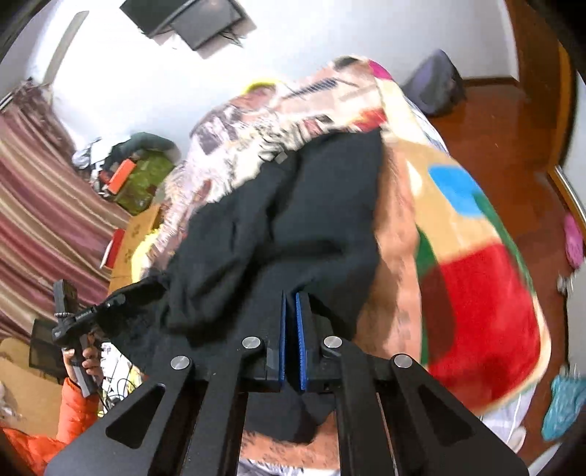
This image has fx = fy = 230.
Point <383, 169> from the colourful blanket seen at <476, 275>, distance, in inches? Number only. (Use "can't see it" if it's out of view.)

7.5

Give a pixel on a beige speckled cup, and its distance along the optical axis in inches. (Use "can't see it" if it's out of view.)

can't see it

